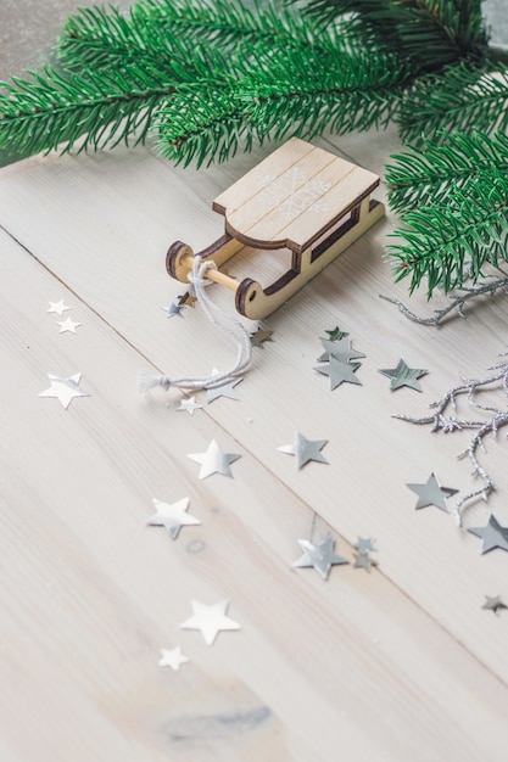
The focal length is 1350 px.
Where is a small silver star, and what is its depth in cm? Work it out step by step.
Pixel: (210, 620)
Edges: (182, 622), (239, 625)
Apparent size = √((239 − 182)² + (625 − 622)²) = 57 px
Actual size ≈ 1.6 cm
Depth = focal length × actual size ÷ apparent size = 1350 × 1.6 ÷ 57 = 37.9 cm
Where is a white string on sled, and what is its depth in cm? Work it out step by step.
Pixel: (216, 323)
Edges: (193, 388), (215, 263)
Apparent size = √((215 − 193)² + (388 − 263)²) = 127 px
Actual size ≈ 4.2 cm
Depth = focal length × actual size ÷ apparent size = 1350 × 4.2 ÷ 127 = 44.6 cm
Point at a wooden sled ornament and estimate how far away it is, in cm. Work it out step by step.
Pixel: (288, 218)
Edges: (183, 281), (366, 169)
Apparent size = √((366 − 183)² + (281 − 169)²) = 215 px
Actual size ≈ 7.3 cm
Depth = focal length × actual size ÷ apparent size = 1350 × 7.3 ÷ 215 = 45.8 cm
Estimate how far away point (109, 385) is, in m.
0.435
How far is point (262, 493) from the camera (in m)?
0.411
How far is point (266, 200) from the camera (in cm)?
46.0
